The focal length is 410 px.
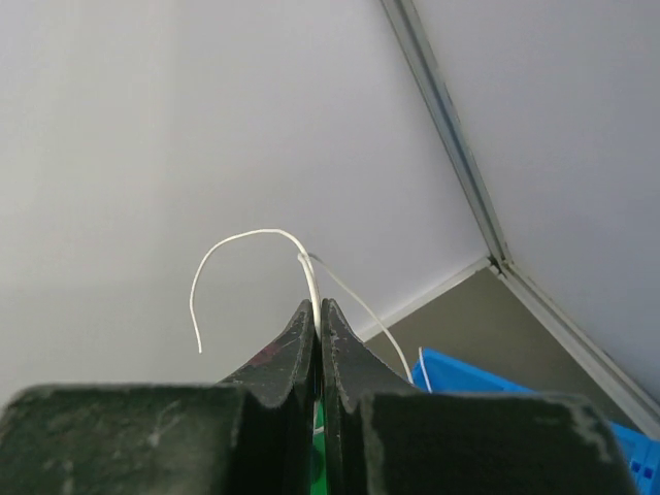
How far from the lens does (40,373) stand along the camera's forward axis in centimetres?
77.0

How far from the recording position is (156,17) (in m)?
0.505

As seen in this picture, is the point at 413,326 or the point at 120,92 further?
the point at 413,326

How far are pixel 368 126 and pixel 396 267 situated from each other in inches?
11.98

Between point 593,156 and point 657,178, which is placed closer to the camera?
point 657,178

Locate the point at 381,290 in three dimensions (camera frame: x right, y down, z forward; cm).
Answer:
(10.8, 8.3, 85.5)

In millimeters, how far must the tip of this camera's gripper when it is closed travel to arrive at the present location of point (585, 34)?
315

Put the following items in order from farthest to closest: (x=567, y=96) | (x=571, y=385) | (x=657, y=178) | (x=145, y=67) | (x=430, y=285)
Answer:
(x=430, y=285)
(x=571, y=385)
(x=145, y=67)
(x=567, y=96)
(x=657, y=178)

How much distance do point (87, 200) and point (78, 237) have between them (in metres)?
0.070

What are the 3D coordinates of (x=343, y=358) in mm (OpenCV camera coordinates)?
(3, 24, 90)

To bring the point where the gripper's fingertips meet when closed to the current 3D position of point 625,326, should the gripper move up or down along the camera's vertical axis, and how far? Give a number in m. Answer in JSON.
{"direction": "down", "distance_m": 0.080}

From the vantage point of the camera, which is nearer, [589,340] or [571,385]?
[571,385]

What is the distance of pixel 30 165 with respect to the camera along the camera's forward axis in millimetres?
566

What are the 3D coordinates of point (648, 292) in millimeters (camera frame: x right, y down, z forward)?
(346, 45, 434)

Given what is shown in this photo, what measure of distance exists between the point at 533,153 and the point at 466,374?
335 millimetres

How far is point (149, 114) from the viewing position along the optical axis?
1.859ft

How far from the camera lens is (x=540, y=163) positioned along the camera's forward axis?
1.588 ft

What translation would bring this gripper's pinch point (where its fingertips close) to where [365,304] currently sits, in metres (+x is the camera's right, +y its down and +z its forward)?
(0.079, 0.094, 0.711)

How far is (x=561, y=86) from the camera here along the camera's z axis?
14.42 inches

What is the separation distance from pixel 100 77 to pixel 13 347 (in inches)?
20.57

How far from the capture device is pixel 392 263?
0.823 metres

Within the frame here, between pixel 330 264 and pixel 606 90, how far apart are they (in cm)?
54.1

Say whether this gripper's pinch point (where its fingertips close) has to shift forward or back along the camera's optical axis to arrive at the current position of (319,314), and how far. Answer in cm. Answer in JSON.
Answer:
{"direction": "back", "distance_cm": 2.3}

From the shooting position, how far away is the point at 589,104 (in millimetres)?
346

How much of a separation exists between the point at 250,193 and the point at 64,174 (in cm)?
27.0

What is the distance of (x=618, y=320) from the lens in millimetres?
541

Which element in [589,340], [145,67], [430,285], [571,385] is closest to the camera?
[145,67]
